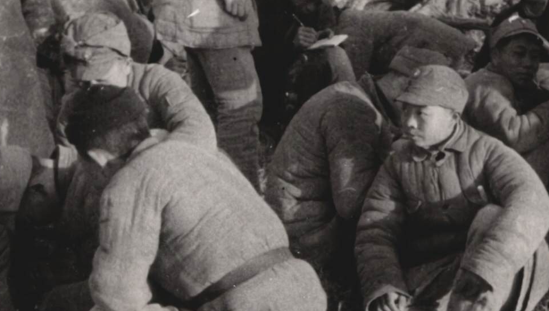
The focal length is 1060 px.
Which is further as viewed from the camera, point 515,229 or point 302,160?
point 302,160

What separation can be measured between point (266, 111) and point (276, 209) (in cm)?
212

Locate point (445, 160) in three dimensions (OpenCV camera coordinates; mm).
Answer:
(836, 25, 5181)

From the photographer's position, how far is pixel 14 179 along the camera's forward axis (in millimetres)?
5217

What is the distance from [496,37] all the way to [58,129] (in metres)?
2.45

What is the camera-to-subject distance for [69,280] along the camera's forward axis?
5008 mm

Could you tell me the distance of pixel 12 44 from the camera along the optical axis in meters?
6.78

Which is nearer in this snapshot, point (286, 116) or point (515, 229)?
point (515, 229)

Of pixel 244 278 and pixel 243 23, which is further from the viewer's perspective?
pixel 243 23

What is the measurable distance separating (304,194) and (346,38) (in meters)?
2.23

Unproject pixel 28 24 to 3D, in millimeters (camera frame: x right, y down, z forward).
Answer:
(-1566, -831, 6861)

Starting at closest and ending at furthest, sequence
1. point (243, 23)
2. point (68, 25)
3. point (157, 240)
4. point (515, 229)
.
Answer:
point (157, 240)
point (515, 229)
point (68, 25)
point (243, 23)

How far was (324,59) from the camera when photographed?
700cm

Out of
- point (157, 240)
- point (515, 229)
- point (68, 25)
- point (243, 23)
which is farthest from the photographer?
point (243, 23)

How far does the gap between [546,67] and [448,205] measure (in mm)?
1651

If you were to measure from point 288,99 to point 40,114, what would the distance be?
1.64 m

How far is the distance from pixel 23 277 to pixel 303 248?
1.68 m

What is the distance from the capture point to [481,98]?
5792 mm

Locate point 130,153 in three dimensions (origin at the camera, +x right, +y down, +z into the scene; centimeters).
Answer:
(-56, -1, 416)

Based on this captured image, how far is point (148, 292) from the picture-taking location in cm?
402

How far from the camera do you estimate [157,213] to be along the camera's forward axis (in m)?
3.94

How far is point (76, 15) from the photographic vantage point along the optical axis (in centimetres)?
928

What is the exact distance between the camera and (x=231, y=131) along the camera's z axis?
703cm
